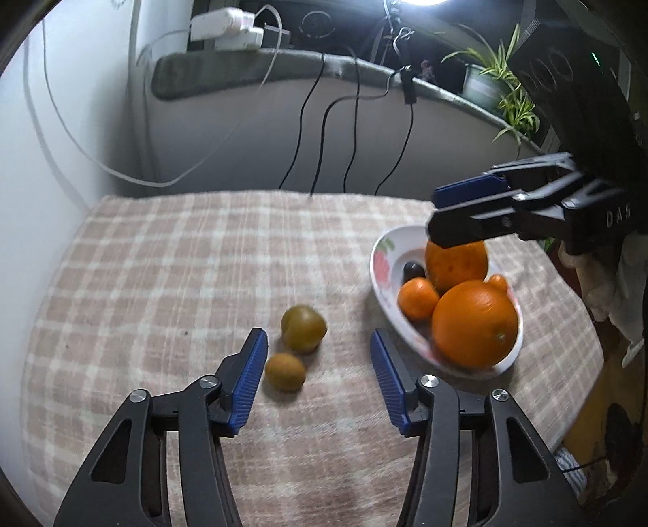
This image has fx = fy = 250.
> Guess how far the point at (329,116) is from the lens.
About 37.6 cm from the camera.
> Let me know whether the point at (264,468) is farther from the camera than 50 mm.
yep
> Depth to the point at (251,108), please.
Its depth is about 34.1 cm.
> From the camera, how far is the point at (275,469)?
11.3 cm from the camera.
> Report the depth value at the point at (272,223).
26.9 cm.
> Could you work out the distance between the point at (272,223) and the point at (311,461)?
They're about 22.9 cm apart.
